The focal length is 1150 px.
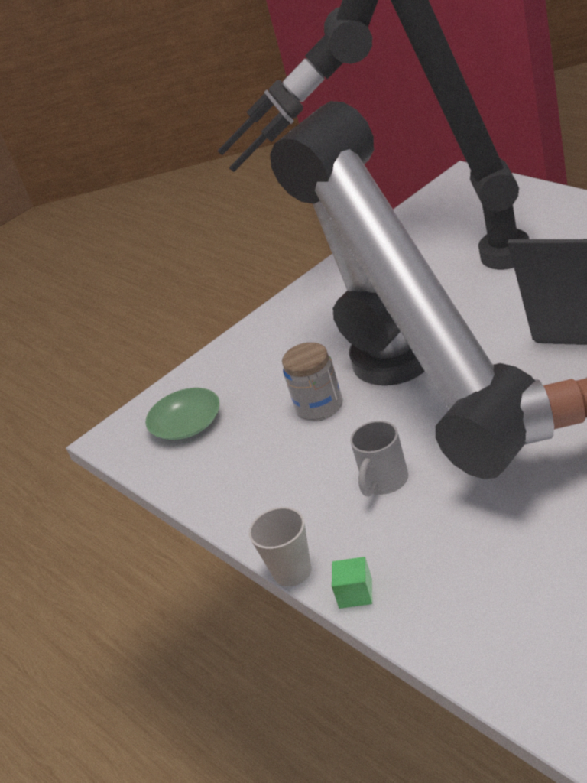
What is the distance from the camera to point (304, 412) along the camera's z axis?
176.9 centimetres

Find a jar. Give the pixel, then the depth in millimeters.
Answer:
(312, 381), 1728 millimeters

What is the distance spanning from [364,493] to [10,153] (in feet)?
9.982

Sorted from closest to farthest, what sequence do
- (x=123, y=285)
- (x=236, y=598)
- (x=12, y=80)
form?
(x=236, y=598)
(x=123, y=285)
(x=12, y=80)

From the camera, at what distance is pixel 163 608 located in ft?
8.269

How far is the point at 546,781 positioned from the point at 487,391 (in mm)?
856

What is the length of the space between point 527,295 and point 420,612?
53.9 cm

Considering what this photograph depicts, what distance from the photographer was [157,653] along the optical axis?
2422mm

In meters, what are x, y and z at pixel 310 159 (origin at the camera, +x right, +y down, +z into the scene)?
(0.024, -0.323, 1.598)

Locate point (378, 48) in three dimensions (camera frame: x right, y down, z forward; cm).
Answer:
(20.4, -82.2, 275.6)

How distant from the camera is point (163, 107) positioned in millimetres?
4136

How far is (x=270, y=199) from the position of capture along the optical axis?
390.8 centimetres

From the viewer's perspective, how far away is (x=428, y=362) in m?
1.514

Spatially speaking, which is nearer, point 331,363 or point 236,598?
point 331,363

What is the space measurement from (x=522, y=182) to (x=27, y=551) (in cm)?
146.3

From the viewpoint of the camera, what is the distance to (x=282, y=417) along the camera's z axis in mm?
1810

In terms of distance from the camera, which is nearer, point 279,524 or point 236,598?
point 279,524

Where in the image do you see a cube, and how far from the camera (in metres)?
[351, 583], 1.439 metres

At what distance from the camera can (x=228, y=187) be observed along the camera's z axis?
13.308 ft
